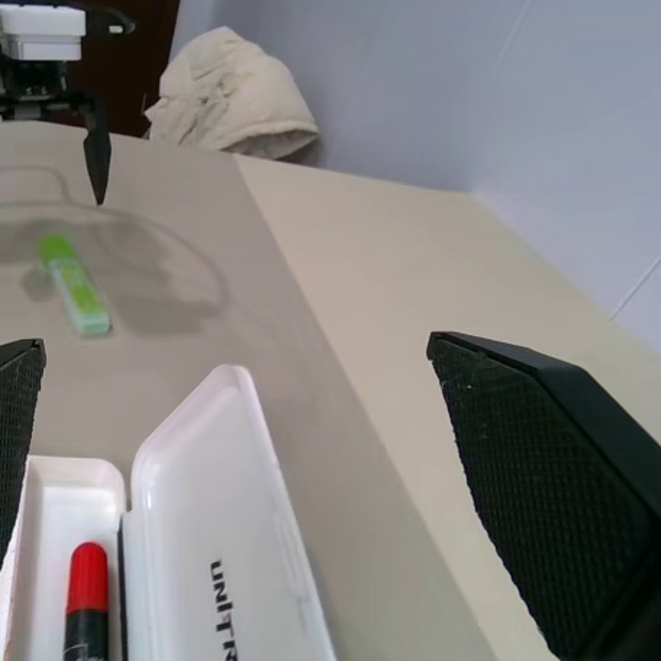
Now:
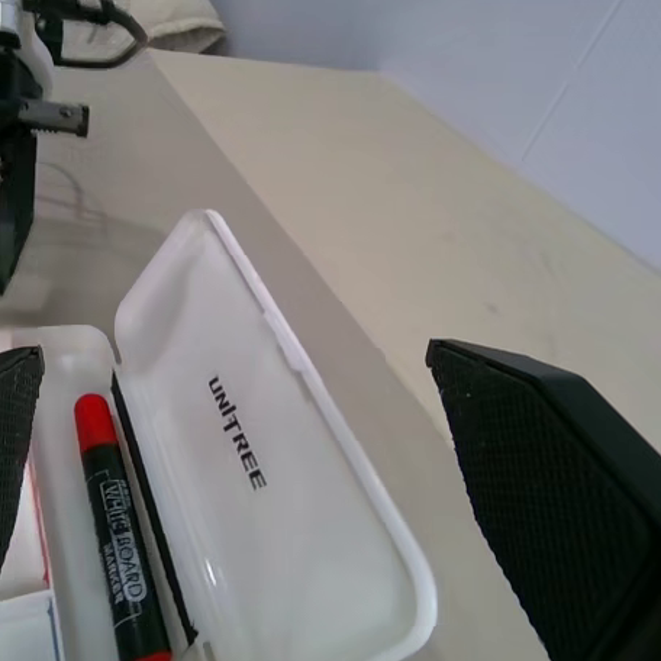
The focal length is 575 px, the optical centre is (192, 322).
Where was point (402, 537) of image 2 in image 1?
out of view
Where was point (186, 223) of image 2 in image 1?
[217, 376]
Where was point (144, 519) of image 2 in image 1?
out of view
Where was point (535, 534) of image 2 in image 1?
on the gripper
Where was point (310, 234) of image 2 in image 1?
[369, 372]
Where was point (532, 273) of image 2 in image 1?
hidden
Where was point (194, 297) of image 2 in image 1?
[212, 462]
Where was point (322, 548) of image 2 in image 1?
out of view
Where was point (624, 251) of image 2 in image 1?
out of view
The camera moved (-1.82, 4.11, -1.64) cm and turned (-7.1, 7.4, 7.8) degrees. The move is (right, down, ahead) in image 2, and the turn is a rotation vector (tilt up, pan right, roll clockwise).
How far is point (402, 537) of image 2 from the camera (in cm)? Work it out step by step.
Same point in image 1: out of view, so can't triangulate
Depth by eye ≈ 16.2 cm
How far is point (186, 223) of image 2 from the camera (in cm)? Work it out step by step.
Same point in image 1: (217, 376)
Lens distortion: small
Without the rotation = (217, 376) rotated by (7.1, -7.4, -7.8) degrees = (145, 306)
Shift in y = 306 − 223 = 83 px
Pixels from centre = 306 − 322 = -16 px
Depth = (focal length × move down − pixels from centre × move ahead) / shift = (575 × 4.11 − (-16) × (-1.64)) / 83 = (2363.25 − 26.24) / 83 = 2337.01 / 83 = 28.2 cm
